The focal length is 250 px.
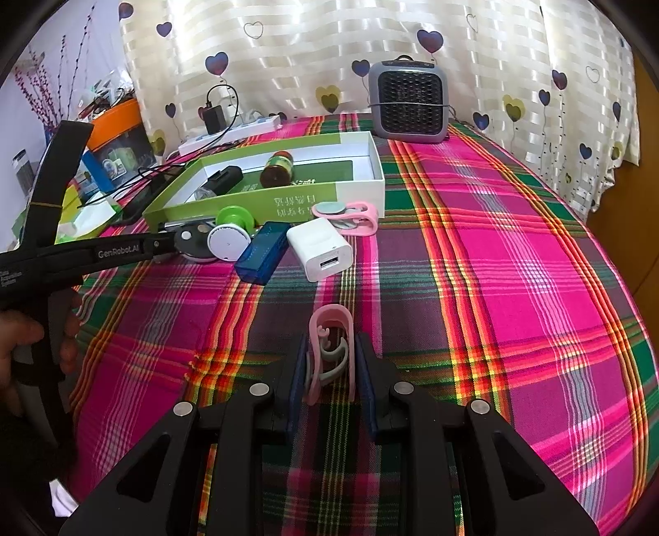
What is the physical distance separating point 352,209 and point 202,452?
6.75 inches

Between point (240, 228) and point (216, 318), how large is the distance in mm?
65

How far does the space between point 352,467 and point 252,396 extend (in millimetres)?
57

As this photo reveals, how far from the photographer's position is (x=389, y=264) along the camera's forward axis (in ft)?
0.543

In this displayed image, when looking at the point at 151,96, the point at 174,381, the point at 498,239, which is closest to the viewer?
the point at 174,381

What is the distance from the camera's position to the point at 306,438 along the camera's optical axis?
0.098 meters

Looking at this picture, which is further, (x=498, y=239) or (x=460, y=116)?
(x=460, y=116)

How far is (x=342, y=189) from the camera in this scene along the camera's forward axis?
7.17 inches

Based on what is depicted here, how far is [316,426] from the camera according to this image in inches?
3.98

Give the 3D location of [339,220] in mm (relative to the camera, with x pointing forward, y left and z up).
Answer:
(181, -8, 40)

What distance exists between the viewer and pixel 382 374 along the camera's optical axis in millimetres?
86

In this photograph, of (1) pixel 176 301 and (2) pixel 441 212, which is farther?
(2) pixel 441 212

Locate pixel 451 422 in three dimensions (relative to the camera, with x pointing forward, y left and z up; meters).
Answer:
(0.062, -0.038, -0.045)

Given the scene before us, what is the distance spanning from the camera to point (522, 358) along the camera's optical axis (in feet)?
0.340

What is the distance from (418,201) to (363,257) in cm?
9.0

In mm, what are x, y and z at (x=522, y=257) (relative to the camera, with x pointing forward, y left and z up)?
(153, -151, 15)

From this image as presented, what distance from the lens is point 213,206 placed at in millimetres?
199

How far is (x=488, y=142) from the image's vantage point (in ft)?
1.138

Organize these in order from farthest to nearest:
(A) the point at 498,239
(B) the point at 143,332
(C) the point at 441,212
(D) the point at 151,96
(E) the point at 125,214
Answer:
1. (D) the point at 151,96
2. (E) the point at 125,214
3. (C) the point at 441,212
4. (A) the point at 498,239
5. (B) the point at 143,332

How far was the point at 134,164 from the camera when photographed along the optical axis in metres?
0.470

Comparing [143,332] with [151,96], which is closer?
[143,332]

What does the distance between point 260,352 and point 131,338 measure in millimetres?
112

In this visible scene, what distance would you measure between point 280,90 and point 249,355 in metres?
0.610
